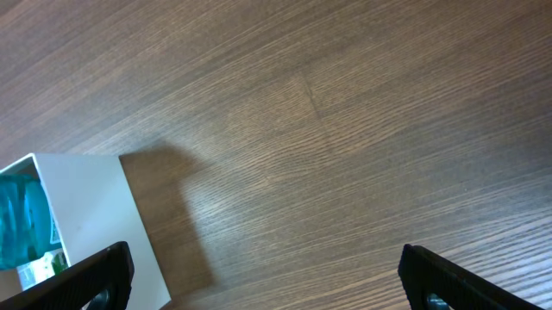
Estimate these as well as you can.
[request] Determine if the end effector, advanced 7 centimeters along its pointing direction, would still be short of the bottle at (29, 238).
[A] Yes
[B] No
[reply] [A] Yes
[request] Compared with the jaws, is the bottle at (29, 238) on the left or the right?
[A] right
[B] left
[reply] [B] left
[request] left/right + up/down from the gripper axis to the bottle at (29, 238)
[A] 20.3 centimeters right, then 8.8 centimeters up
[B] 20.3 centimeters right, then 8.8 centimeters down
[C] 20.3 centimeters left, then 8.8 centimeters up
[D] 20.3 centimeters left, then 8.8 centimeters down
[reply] [D] 20.3 centimeters left, then 8.8 centimeters down
